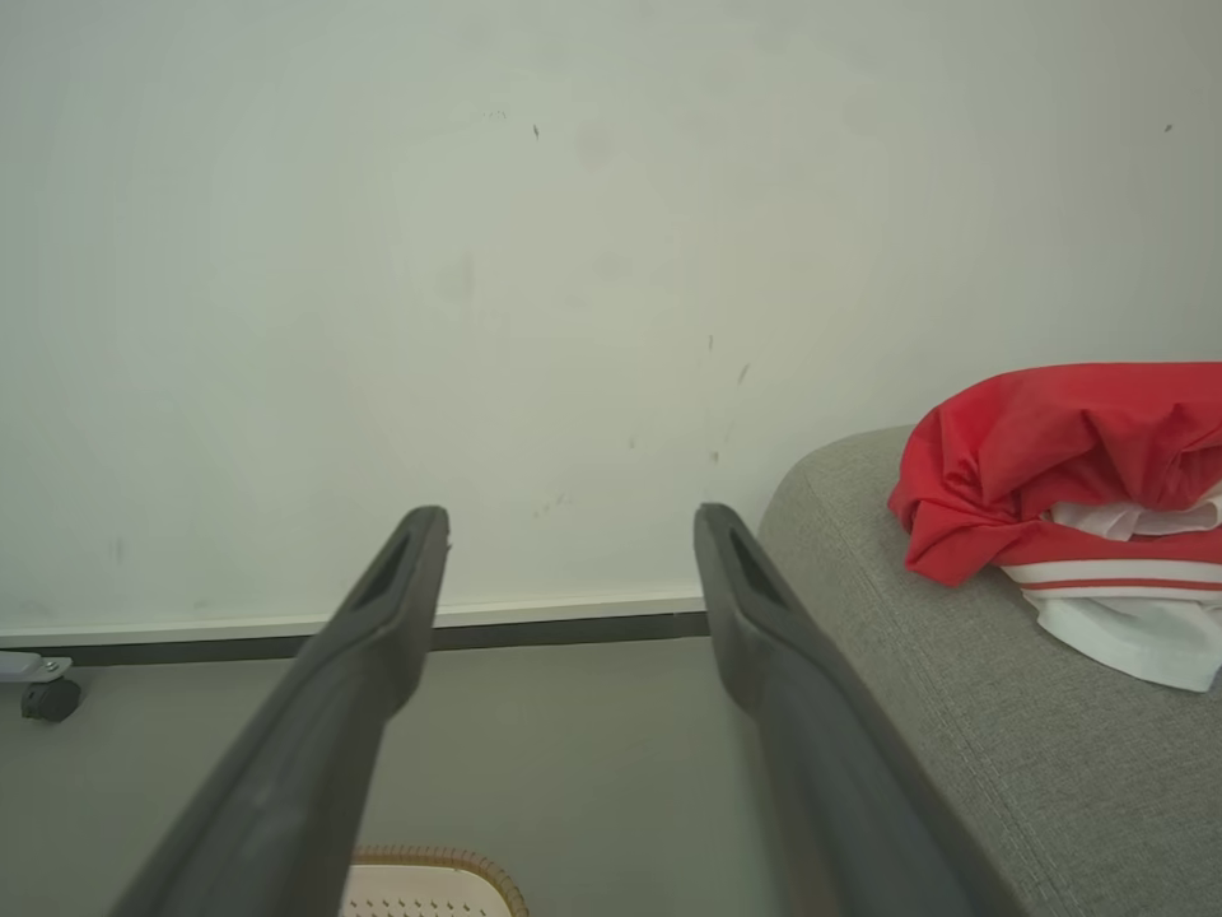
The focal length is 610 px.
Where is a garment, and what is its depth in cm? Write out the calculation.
Pixel: (1143, 482)
Edge pixels: (1080, 649), (1166, 364)
Size in pixels = sqrt((1166 - 1080)**2 + (649 - 364)**2) = 298 px
Real size ~ 13.3 cm
Depth = focal length * real size / size in pixels = 610 * 13.3 / 298 = 27.2 cm
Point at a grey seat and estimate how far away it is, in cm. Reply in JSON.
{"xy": [1155, 800], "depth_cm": 21.9}
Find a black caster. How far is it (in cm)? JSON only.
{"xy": [51, 698], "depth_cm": 76.8}
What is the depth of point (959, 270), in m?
0.576
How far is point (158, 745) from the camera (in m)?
0.740
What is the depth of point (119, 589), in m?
0.808
